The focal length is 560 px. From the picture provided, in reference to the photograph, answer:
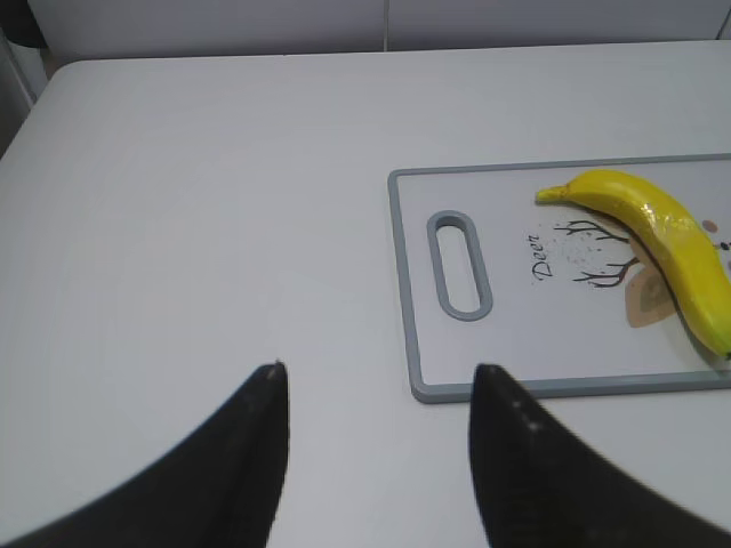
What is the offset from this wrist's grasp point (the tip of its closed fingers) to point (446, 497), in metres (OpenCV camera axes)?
(0.044, 0.110, 0.215)

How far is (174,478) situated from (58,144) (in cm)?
60.4

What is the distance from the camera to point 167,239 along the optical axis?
0.48m

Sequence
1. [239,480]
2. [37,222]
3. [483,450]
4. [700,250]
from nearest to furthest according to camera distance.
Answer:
[239,480] < [483,450] < [700,250] < [37,222]

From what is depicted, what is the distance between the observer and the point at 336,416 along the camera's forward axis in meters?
0.37

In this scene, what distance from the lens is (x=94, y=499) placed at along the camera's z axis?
341 millimetres

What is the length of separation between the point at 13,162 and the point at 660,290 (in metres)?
0.60

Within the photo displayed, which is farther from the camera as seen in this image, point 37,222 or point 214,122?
point 214,122

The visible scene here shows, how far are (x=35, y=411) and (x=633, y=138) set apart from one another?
0.55 metres

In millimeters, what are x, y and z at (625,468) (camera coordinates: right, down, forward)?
(156, 128, 343)

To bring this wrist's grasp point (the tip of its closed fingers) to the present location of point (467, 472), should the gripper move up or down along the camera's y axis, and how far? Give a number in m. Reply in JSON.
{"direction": "down", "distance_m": 0.098}

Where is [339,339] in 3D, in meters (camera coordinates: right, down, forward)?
(-0.021, 0.060, 0.411)

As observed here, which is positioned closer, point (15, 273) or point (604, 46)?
point (15, 273)

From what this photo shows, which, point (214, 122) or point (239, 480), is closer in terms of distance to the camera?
point (239, 480)

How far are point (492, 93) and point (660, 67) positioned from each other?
19.1 cm

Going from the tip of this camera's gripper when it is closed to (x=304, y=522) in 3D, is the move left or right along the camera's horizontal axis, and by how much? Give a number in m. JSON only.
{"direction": "left", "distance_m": 0.040}

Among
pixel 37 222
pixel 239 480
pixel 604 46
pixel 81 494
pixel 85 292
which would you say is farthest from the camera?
pixel 604 46

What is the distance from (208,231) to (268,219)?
0.05 meters

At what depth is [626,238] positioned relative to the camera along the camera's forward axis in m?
0.46

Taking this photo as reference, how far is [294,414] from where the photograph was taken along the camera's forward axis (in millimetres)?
373

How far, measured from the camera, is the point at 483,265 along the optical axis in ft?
1.46

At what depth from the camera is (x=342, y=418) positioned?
37.0cm

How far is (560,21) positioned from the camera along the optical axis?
2.158ft

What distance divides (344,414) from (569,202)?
269mm

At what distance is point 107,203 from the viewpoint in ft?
1.70

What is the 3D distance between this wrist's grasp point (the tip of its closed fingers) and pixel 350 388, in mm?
270

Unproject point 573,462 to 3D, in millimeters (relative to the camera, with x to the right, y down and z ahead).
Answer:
(29, 29, 80)
